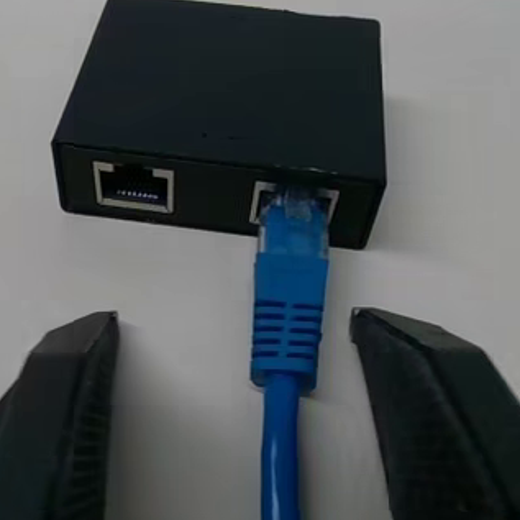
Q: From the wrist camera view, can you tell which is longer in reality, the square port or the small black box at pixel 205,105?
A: The small black box.
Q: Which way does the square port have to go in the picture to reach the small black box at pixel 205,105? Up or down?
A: Up.
